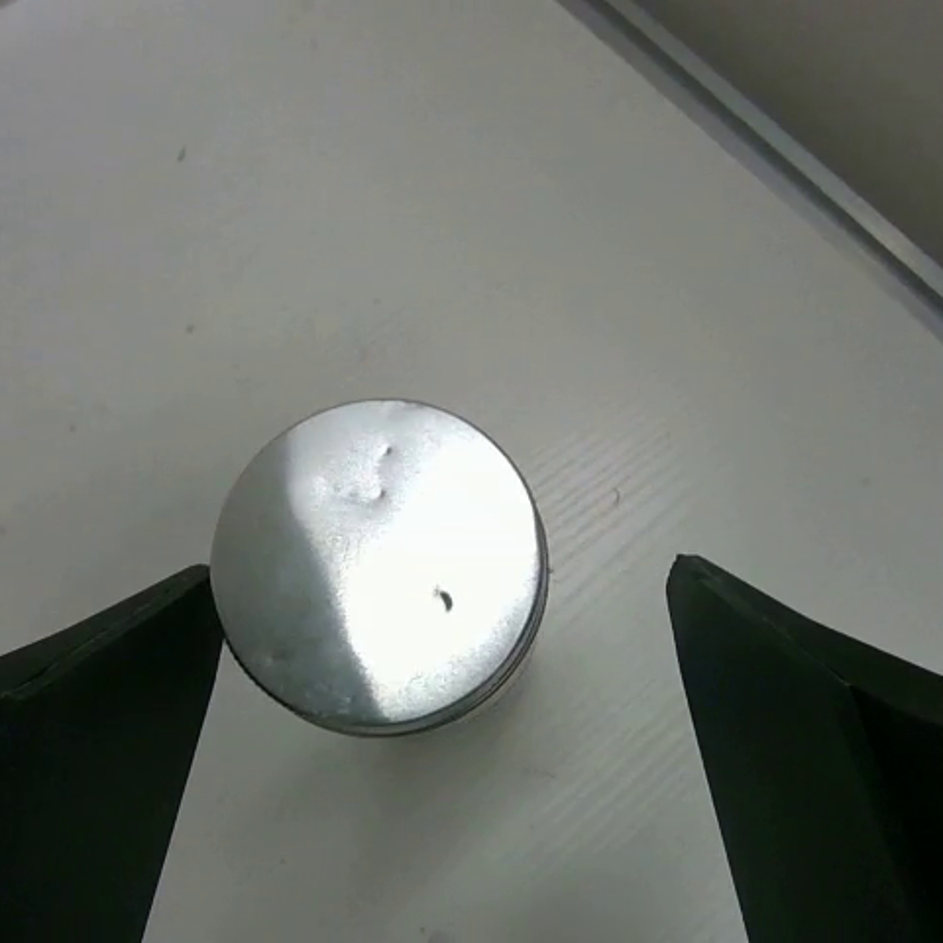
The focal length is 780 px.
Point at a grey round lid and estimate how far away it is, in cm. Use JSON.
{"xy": [378, 558], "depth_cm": 13.1}
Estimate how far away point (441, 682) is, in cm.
12.5
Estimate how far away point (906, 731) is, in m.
0.068
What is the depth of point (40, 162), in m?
0.354
